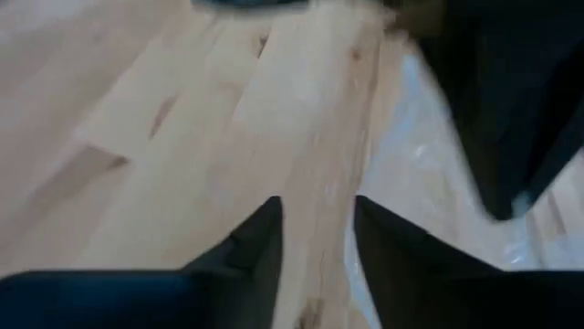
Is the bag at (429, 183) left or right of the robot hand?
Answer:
Right.
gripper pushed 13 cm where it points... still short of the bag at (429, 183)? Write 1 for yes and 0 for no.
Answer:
1
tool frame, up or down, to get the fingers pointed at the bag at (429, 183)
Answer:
Down.
